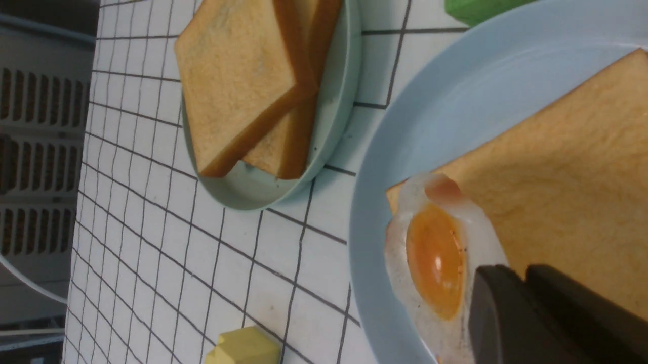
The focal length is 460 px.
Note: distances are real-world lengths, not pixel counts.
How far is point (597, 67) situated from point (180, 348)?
0.398m

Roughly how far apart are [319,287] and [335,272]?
18 mm

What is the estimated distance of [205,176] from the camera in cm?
36.4

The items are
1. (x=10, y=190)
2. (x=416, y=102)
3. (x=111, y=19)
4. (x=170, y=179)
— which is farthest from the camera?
(x=10, y=190)

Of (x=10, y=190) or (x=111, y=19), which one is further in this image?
(x=10, y=190)

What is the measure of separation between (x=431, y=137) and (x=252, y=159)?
0.136 m

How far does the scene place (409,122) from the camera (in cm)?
24.0

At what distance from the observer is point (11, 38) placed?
0.770 metres

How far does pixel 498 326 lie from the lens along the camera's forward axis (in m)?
0.087

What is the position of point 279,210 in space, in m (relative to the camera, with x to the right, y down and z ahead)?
(-0.039, 0.015, 0.329)

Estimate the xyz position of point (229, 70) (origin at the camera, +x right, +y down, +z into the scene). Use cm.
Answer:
(-7.0, -8.1, 30.8)

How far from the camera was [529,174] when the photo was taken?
166 mm

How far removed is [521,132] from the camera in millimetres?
165

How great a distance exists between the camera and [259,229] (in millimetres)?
345

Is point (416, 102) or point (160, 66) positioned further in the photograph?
point (160, 66)

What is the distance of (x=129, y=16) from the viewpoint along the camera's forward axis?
0.548 metres

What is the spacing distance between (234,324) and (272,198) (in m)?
0.113

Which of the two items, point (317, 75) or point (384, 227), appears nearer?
point (384, 227)

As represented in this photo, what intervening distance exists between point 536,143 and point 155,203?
40.8cm

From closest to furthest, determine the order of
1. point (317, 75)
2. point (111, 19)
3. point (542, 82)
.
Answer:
point (542, 82) → point (317, 75) → point (111, 19)

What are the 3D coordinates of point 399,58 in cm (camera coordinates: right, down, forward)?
(3.7, -7.4, 25.9)

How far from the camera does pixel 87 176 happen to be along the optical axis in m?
0.636

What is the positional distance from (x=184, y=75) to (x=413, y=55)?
0.188m
